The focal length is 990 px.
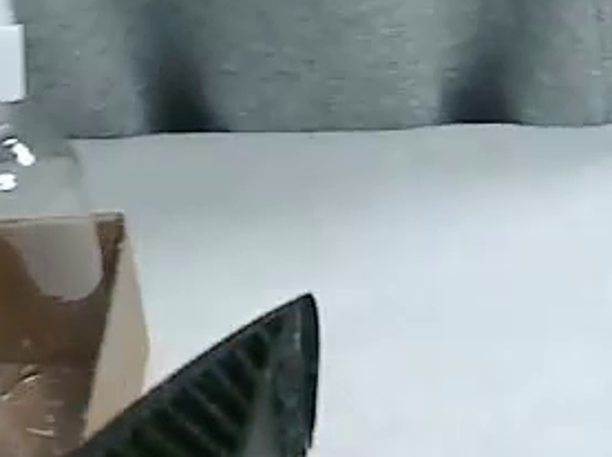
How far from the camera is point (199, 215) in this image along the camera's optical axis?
0.402 metres

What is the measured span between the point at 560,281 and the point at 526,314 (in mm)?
25

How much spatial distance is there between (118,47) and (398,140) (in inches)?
5.06

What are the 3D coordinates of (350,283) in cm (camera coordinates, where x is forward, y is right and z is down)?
(36.1, 1.6, 2.0)

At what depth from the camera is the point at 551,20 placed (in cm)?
42.4

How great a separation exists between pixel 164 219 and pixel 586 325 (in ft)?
0.557

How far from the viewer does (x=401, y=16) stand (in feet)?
1.368

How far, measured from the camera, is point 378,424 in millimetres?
301

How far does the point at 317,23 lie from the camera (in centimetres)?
42.3

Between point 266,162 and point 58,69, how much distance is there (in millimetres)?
97

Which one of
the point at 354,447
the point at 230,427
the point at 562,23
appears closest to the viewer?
the point at 230,427

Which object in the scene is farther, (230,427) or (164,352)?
(164,352)

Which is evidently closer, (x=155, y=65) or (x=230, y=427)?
(x=230, y=427)

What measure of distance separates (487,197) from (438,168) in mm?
30

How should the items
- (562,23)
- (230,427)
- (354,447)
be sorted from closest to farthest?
(230,427), (354,447), (562,23)

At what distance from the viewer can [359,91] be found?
44.2 centimetres

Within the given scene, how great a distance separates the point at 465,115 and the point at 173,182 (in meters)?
0.136

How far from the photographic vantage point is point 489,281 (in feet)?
1.176

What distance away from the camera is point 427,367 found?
322 millimetres

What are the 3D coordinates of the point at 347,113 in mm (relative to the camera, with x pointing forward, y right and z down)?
(450, 19, -52)

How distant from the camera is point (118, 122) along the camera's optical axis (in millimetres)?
459

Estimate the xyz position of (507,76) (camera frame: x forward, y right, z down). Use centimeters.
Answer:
(44.2, 9.1, -6.9)
